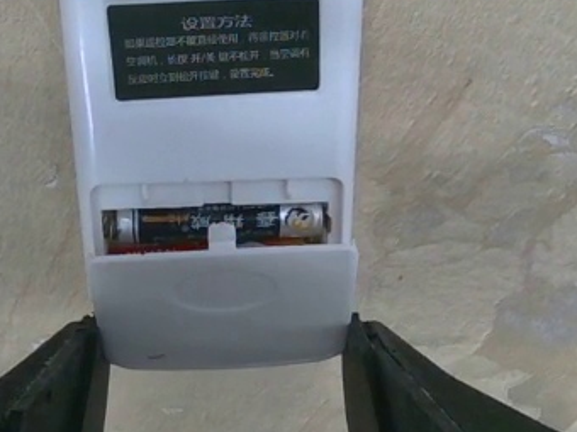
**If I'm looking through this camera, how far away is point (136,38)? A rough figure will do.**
From the lens, point (136,38) is about 5 in away.

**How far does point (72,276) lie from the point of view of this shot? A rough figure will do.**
From the lens, point (72,276) is about 6 in away.

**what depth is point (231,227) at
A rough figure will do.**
Point (231,227) has a depth from the camera of 6 in.

